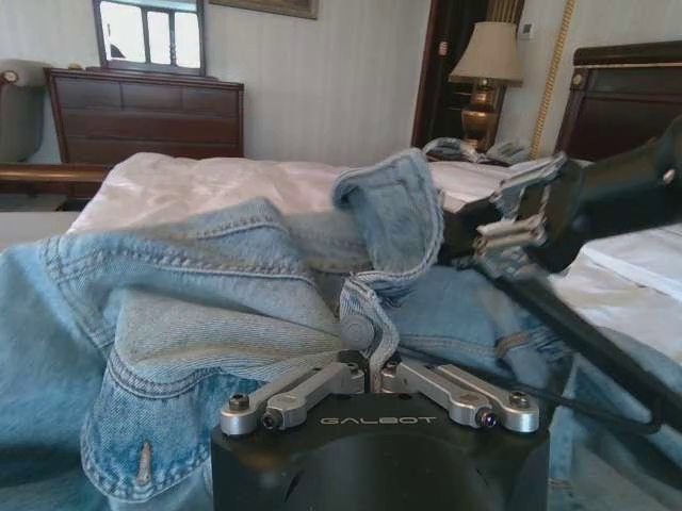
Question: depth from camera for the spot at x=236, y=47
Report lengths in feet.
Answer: I'd say 10.4 ft.

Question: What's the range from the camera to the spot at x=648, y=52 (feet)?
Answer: That's 5.8 ft.

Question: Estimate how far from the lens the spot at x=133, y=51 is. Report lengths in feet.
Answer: Roughly 9.7 ft from the viewpoint.

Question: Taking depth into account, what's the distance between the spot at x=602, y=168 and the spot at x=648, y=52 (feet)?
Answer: Best guess: 6.8 ft.

